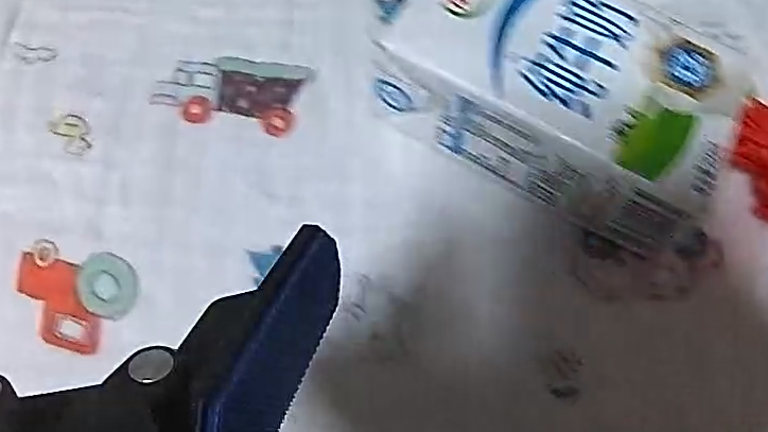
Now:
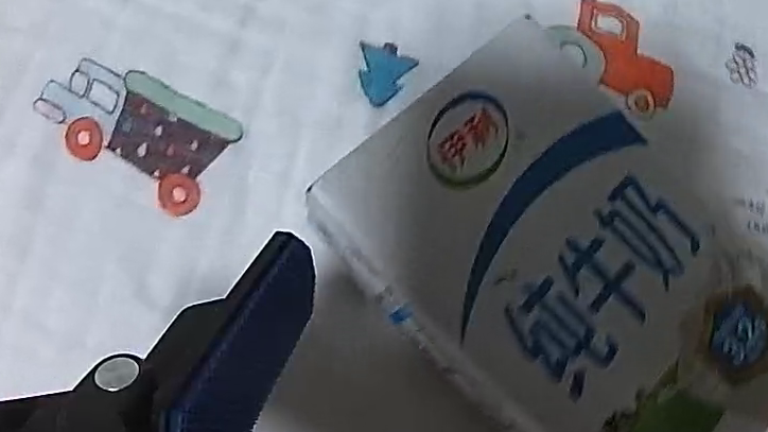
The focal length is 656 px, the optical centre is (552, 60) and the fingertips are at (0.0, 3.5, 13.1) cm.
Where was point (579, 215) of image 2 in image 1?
[549, 18]
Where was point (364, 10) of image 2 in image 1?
out of view
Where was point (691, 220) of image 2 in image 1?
[627, 9]
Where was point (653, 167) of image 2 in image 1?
out of view
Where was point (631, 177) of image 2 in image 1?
out of view
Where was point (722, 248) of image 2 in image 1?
[655, 20]
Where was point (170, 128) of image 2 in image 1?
[260, 85]
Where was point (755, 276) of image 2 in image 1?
[686, 33]
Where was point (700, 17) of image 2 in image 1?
out of view
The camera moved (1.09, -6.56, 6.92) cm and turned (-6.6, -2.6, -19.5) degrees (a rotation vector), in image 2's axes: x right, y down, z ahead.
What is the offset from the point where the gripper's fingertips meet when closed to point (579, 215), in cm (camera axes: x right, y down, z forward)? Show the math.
Match in image 1: (549, 18)
Lens distortion: small
With the camera's turn undone = (549, 18) rotated by (6.6, 2.6, 19.5) degrees = (606, -51)
Parallax in y = -51 - 215 = -266 px
Pixels from centre = -51 - 60 = -111 px
Depth = (focal length * move down - pixels from centre * move ahead) / parallax = (656 * (-6.56) - (-111) * 6.92) / (-266) = (-4303.36 - (-768.12)) / (-266) = -3535.24 / (-266) = 13.3 cm
Right of the camera = (x - centre x) * depth / focal length = (579 - 552) * 13.3 / 656 = 0.5 cm
Down from the camera = (y - centre y) * depth / focal length = (215 - 60) * 13.3 / 656 = 3.1 cm
Offset = (right, down, depth) - fingertips = (0.5, 3.1, 13.3) - (0.0, 3.5, 13.1) = (0.5, -0.4, 0.2) cm
Between the fingers? yes
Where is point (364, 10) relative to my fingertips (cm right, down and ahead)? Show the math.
Match in image 1: out of view, so can't triangulate
Depth ≈ 17.6 cm
Right of the camera ≈ -5.2 cm
Down from the camera ≈ -1.4 cm
Offset = (right, down, depth) - fingertips = (-5.2, -1.4, 17.6) - (0.0, 3.5, 13.1) = (-5.2, -4.9, 4.5) cm
Between the fingers? no
